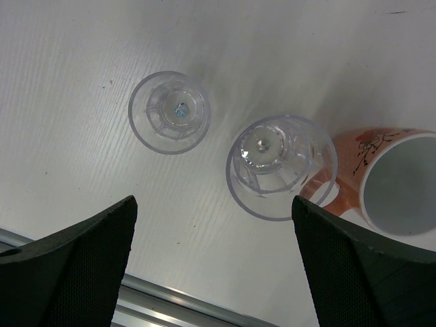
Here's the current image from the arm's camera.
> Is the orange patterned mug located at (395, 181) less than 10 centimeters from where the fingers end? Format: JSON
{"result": false}
